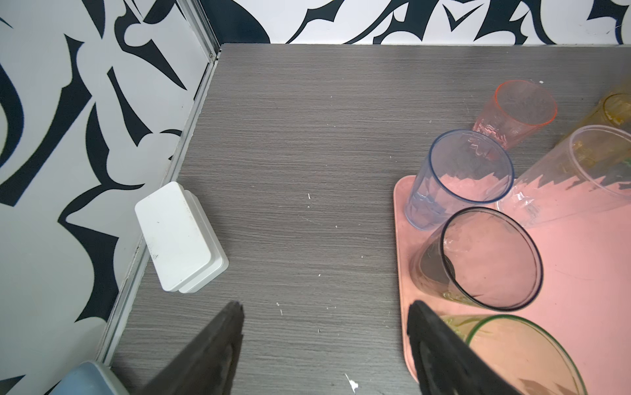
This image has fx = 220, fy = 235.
Question: How far do the fingertips need to slide left or right to match up with the small white box at (x=189, y=258)?
Answer: 17.3 cm left

Question: By how much should the gripper move forward to bring its tips level with the small white box at (x=189, y=258)?
Answer: 16.1 cm

Question: From the jaws, how far left or right is the salmon-pink rectangular tray at (x=581, y=307)?
Answer: 34.9 cm right

Question: how far forward must the claw go to be level with the salmon-pink rectangular tray at (x=581, y=307)
Answer: 13.1 cm

